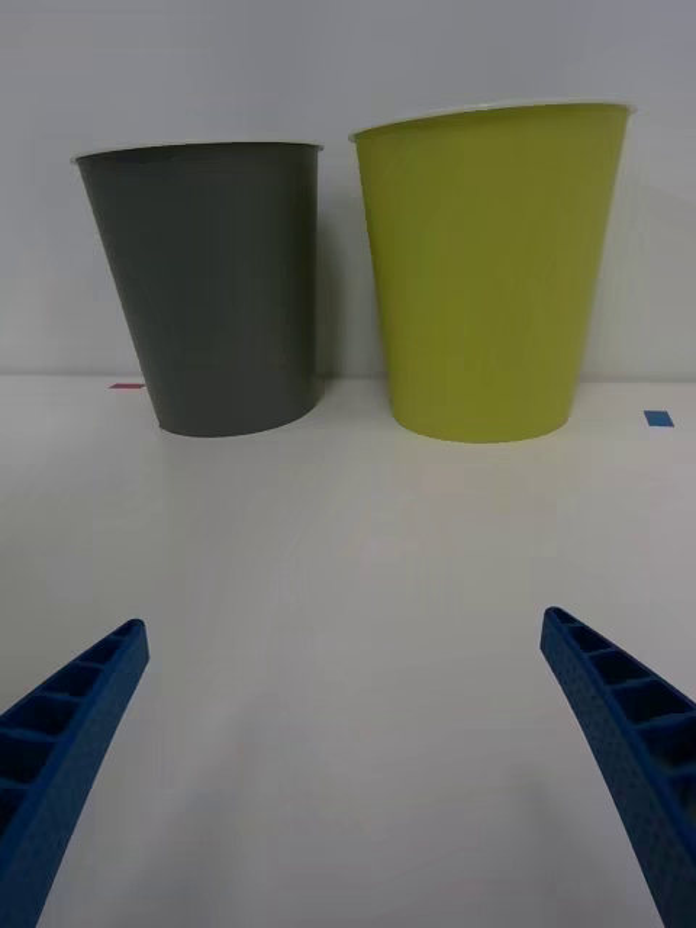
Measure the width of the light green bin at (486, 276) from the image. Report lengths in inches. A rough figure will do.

7 in

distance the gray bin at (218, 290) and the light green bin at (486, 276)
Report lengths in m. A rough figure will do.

0.20 m

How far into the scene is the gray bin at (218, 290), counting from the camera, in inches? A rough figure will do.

18 in

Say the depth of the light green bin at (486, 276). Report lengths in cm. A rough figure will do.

39 cm

